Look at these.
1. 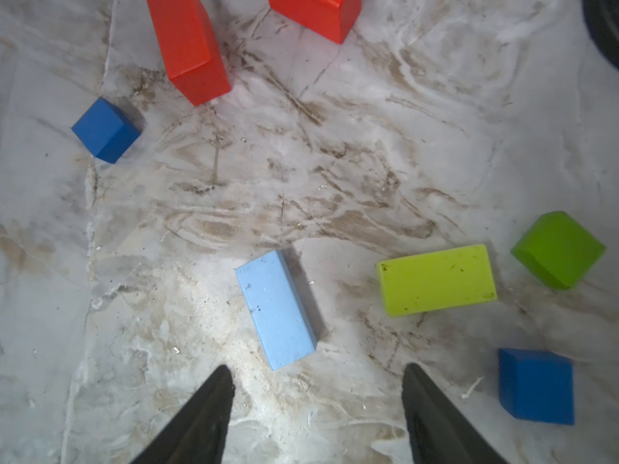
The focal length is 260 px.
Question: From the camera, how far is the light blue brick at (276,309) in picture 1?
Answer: Around 15.6 centimeters

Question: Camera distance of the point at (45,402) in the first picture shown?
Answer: Around 18.7 centimeters

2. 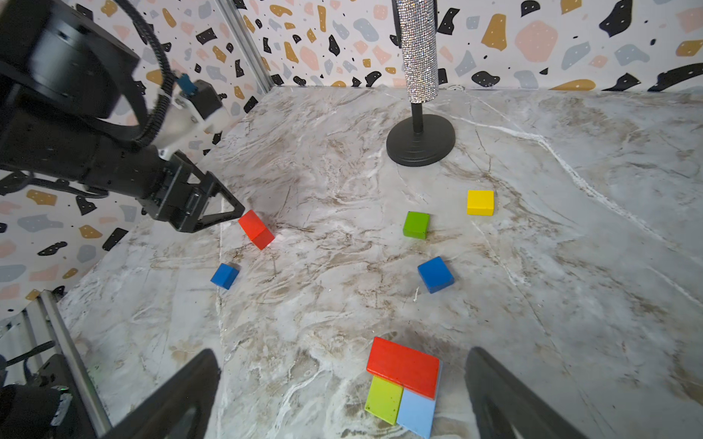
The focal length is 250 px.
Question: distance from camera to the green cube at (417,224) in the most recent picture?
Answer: Around 34.0 centimeters

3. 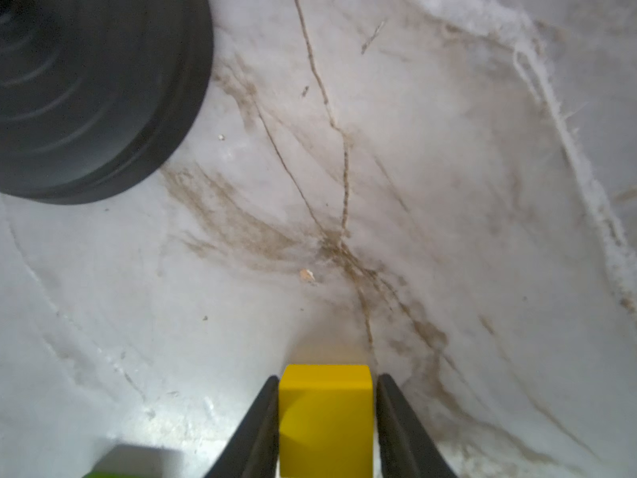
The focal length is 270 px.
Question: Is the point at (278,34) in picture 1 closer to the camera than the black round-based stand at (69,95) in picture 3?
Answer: No

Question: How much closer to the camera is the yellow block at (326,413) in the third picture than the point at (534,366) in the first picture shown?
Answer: 5.0 centimeters

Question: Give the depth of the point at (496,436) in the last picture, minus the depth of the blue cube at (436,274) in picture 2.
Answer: -20.1 centimeters

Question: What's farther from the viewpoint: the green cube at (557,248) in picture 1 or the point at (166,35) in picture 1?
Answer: The point at (166,35) in picture 1

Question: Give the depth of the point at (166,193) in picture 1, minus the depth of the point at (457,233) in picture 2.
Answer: -14.6 centimeters

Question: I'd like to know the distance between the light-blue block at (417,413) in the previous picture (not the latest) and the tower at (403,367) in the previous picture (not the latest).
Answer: Around 4.3 centimeters

